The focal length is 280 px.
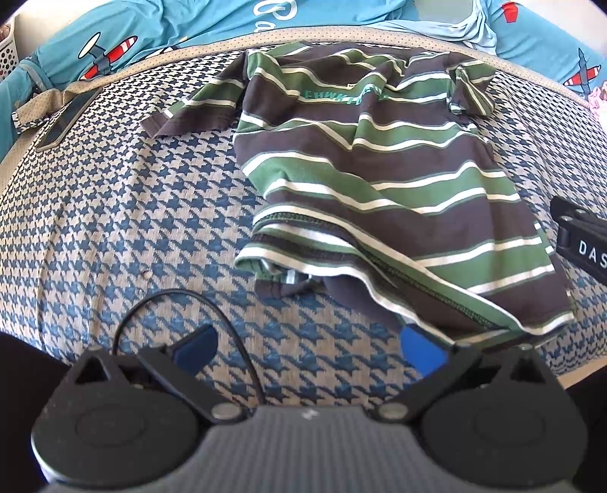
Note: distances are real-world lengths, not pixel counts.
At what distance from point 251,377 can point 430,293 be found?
0.140 metres

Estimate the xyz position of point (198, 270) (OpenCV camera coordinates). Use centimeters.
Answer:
(-8.6, 0.7, 20.7)

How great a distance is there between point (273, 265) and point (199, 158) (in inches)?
6.52

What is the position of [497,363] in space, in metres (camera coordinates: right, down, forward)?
(0.063, 0.034, 0.075)

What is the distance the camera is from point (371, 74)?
0.924 ft

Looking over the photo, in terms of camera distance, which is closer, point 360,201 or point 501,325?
point 501,325

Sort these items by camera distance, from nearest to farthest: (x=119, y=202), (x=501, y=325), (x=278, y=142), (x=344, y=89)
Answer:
(x=501, y=325), (x=278, y=142), (x=119, y=202), (x=344, y=89)

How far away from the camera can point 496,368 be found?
0.241 feet

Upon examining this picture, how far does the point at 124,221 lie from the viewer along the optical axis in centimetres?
22.5

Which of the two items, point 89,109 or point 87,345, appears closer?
point 87,345

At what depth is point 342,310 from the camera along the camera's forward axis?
7.58 inches

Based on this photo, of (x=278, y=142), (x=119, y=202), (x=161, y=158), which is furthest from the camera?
(x=161, y=158)

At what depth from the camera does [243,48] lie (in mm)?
377

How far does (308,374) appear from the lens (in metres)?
0.180

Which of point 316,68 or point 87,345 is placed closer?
point 87,345

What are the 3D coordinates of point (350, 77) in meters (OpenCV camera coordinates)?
(0.053, -0.240, 0.309)

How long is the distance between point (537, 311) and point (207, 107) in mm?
382

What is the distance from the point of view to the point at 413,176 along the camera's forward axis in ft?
0.805

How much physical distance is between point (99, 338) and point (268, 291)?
0.509 feet

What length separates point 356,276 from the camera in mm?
160

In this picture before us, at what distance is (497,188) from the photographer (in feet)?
0.774

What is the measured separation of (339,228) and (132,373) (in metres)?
0.143
